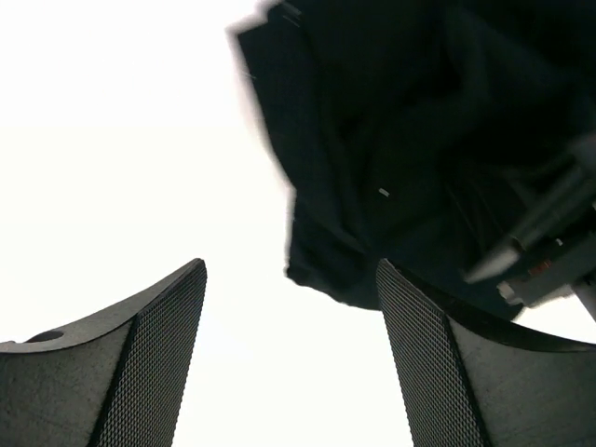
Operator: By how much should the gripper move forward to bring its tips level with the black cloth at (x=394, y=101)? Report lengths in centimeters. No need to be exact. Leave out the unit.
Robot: 11
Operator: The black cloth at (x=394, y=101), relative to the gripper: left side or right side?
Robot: right
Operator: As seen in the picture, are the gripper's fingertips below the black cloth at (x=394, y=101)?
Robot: yes
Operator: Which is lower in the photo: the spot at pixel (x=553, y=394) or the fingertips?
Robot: the spot at pixel (x=553, y=394)
